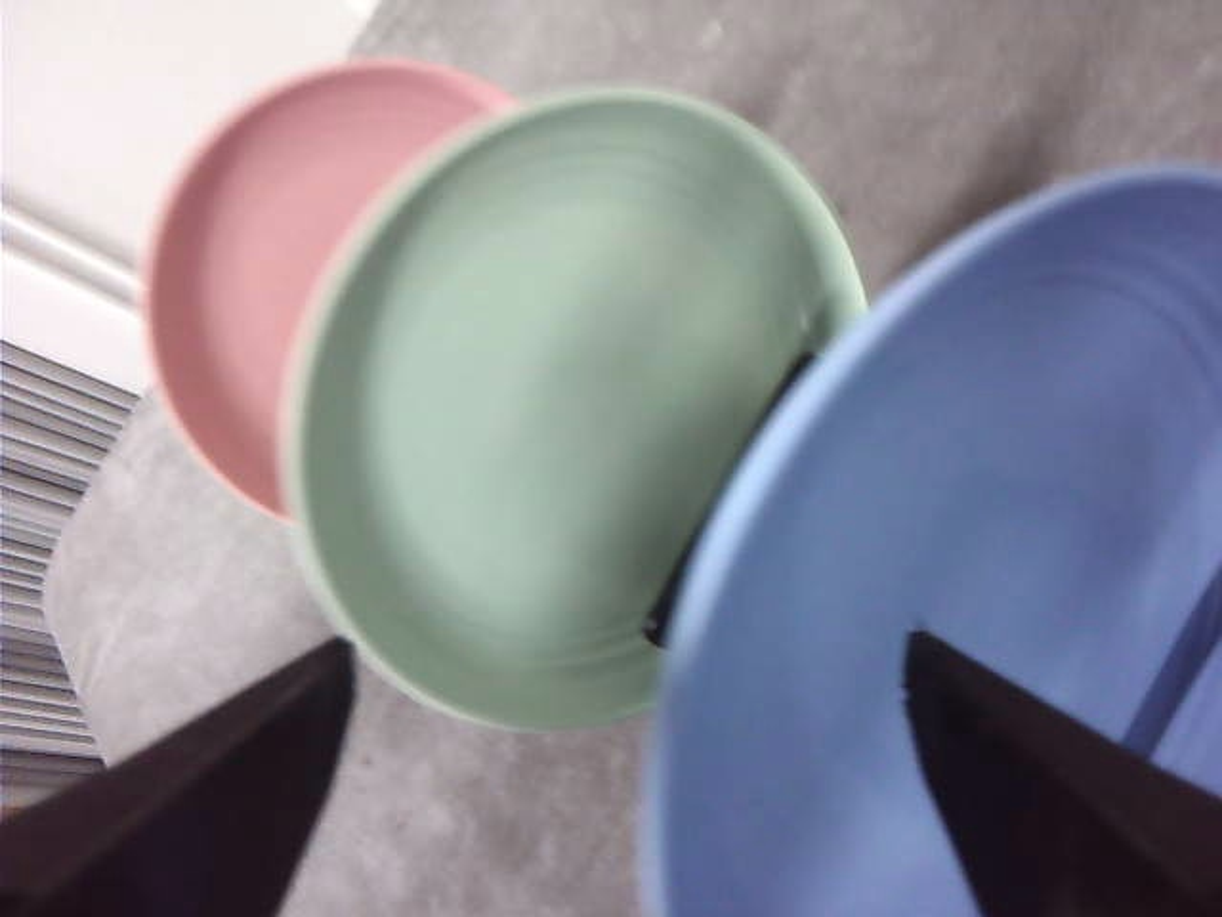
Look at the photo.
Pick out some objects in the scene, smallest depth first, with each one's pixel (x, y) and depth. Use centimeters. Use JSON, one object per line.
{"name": "blue bowl", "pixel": [1014, 459], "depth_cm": 17.6}
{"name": "green bowl", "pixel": [531, 377], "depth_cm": 26.6}
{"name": "pink bowl", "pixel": [241, 245], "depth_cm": 34.6}

